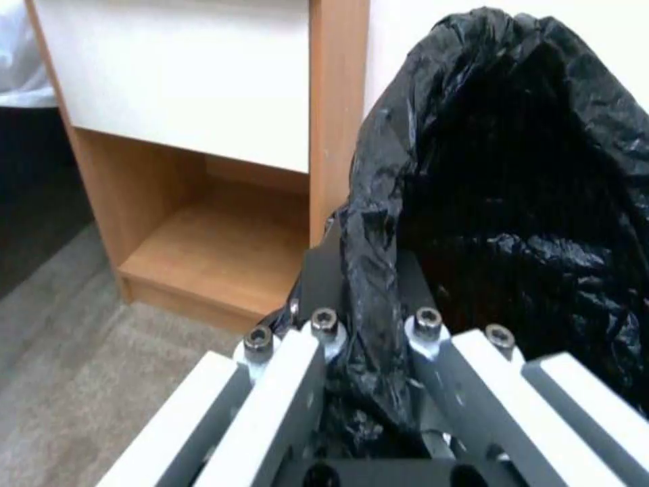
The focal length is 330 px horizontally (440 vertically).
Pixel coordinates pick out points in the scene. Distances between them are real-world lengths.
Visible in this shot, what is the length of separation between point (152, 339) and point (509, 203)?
591mm

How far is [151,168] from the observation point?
636 millimetres

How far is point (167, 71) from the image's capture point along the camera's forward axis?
1.269 feet

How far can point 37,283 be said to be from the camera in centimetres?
65.7

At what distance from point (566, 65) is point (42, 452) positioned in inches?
25.68

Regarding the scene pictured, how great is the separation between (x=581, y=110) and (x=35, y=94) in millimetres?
657

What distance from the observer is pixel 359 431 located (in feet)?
0.297

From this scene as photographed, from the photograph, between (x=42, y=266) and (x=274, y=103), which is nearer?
(x=274, y=103)

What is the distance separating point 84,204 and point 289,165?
0.724 metres

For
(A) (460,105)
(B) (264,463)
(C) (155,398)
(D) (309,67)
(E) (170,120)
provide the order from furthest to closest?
1. (C) (155,398)
2. (E) (170,120)
3. (D) (309,67)
4. (A) (460,105)
5. (B) (264,463)

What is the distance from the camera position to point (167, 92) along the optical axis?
1.316 feet

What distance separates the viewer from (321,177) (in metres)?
0.402

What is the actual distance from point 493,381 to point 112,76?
49.2 cm

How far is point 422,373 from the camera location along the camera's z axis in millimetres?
94

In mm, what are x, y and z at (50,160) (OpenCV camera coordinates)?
(-474, -108, 562)

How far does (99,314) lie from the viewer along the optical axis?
61.3 centimetres

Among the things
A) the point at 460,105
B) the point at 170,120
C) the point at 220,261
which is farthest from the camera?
the point at 220,261

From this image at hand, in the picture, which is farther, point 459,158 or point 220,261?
point 220,261

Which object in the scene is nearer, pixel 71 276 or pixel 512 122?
pixel 512 122

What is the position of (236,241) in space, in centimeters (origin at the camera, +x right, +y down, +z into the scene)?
(-17.7, -0.3, 66.0)

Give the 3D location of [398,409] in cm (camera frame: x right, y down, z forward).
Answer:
(2.0, 3.3, 8.8)

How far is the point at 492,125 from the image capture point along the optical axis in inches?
6.55
